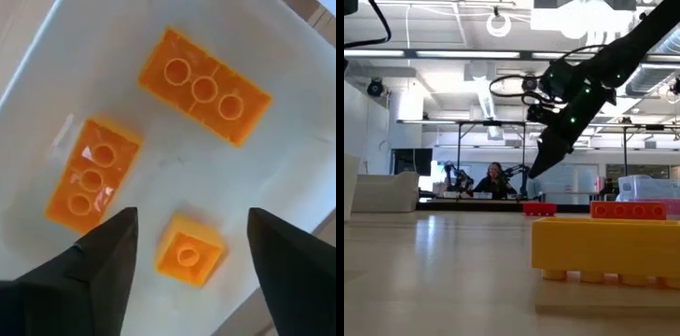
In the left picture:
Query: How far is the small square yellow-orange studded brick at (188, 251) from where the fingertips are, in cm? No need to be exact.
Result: 9
